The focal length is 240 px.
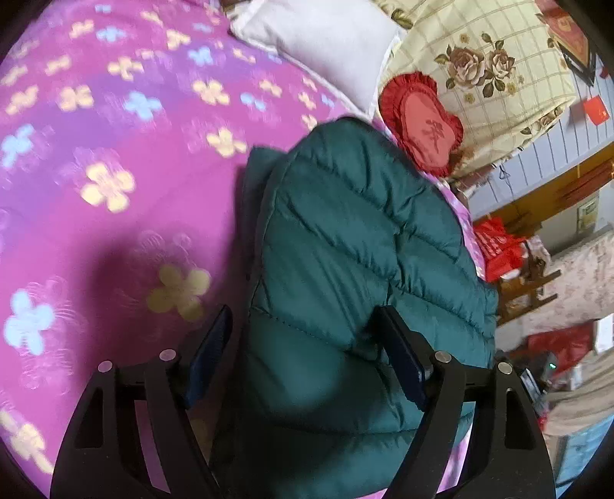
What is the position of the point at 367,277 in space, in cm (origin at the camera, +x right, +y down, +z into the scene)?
(3.3, 1.4, 11.9)

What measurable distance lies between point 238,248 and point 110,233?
0.090 metres

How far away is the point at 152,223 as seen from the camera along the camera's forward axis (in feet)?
0.415

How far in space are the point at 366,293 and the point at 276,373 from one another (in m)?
0.059

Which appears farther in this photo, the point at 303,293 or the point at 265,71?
the point at 265,71

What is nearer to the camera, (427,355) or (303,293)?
(427,355)

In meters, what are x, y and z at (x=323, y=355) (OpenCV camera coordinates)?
(0.009, 0.048, 0.100)

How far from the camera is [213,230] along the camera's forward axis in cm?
15.4

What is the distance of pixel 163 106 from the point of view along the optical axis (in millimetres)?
155

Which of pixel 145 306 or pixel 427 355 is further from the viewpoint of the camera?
pixel 145 306

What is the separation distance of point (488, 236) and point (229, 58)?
4.794 feet

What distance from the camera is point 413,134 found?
693 millimetres

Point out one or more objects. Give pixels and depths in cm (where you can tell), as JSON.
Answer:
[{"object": "dark teal quilted puffer jacket", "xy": [345, 238], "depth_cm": 11.9}, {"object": "cream rose-print quilt", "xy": [479, 77]}, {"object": "pink flowered bedspread", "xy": [114, 153], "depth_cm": 11.8}]

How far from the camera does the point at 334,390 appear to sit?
0.093 metres

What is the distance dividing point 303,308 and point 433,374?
6.1cm

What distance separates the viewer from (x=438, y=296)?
0.138 metres

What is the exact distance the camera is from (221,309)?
3.94 inches

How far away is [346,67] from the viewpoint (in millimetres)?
413
